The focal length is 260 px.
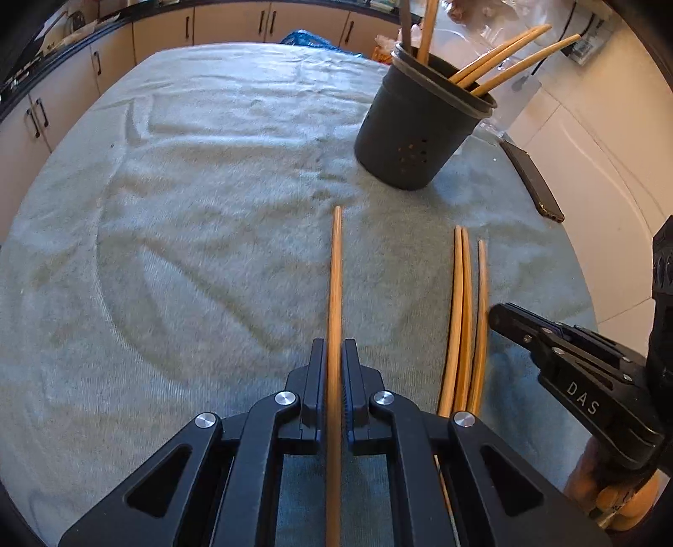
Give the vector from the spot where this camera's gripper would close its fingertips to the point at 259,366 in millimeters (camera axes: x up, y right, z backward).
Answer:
(-7, -36, 13)

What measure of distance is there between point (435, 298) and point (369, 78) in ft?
1.117

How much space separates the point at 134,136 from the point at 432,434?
0.290 meters

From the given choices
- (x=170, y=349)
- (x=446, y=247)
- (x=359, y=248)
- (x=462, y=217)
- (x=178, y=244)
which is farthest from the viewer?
(x=462, y=217)

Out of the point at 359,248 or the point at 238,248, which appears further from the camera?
the point at 359,248

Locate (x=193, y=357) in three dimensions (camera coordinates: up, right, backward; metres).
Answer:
(-0.038, -0.069, -0.110)

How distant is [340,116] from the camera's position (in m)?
0.223

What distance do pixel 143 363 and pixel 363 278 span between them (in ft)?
0.434

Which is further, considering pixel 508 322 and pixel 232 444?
pixel 508 322

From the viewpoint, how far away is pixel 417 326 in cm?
14.9

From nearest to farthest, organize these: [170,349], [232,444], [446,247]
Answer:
[232,444] → [170,349] → [446,247]

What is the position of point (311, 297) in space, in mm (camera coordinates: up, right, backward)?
(-9, -13, -139)

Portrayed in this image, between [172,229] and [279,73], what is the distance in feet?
0.857

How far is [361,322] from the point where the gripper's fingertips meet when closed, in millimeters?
22

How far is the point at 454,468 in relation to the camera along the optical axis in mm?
54

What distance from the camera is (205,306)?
4.79 inches

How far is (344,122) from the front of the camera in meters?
0.220

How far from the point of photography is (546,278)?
21.5 centimetres

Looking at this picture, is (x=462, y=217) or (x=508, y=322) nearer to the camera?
(x=508, y=322)

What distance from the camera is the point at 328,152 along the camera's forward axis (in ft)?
0.632

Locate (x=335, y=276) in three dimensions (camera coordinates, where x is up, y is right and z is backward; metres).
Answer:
(0.002, 0.000, -0.145)

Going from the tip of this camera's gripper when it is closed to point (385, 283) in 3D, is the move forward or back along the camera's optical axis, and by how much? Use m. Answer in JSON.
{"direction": "forward", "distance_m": 0.025}

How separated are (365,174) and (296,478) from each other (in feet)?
0.681

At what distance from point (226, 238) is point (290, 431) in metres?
0.112

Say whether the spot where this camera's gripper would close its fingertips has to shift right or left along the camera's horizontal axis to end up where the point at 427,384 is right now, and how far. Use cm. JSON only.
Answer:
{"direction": "right", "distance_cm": 5.4}

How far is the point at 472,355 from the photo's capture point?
0.150 meters

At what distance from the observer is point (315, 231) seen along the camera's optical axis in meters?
0.158
